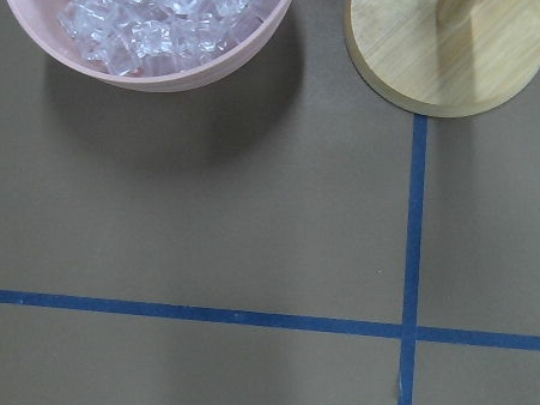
Input: what depth is the surface at (509, 90) at
Output: about 40.4 centimetres
Input: what depth is the surface at (242, 89) at
Output: about 42.7 centimetres
Input: what depth is the surface at (277, 349) at
Output: about 39.6 centimetres
Input: what depth is the surface at (466, 319) at
Output: about 39.0 centimetres
Input: what depth is the surface at (484, 92) at
Output: about 40.3 centimetres
Input: what depth is the surface at (262, 182) at
Output: about 41.5 centimetres
